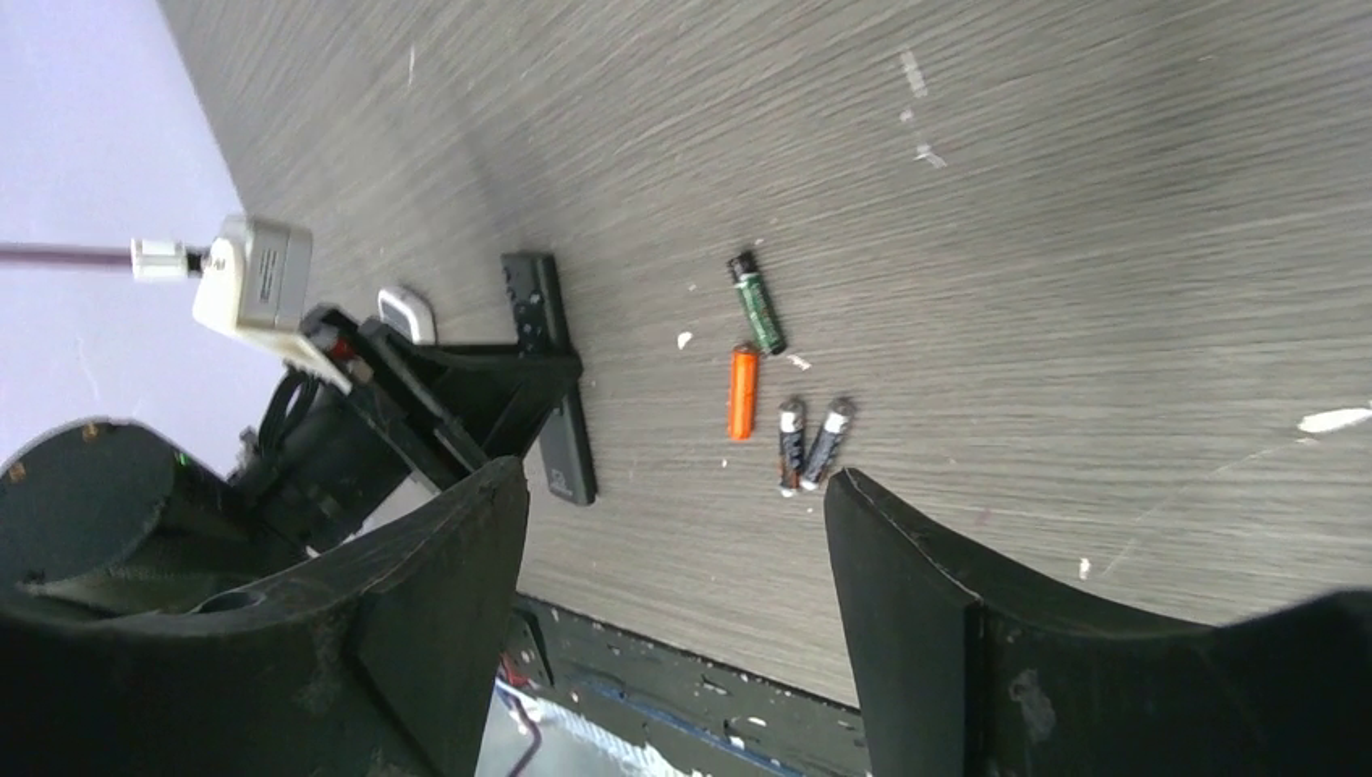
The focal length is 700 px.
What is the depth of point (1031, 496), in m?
0.24
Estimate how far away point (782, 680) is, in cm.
36.9
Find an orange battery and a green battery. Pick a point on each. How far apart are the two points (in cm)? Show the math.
Orange battery: pixel (745, 355), depth ≈ 29.6 cm
Green battery: pixel (745, 271), depth ≈ 28.1 cm
Difference across the image ≈ 3.3 cm
Depth difference = 29.6 - 28.1 = 1.5 cm
Total distance = √(difference across the image² + depth difference²) = √(3.3² + 1.5²) = 3.6 cm
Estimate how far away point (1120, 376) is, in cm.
20.4
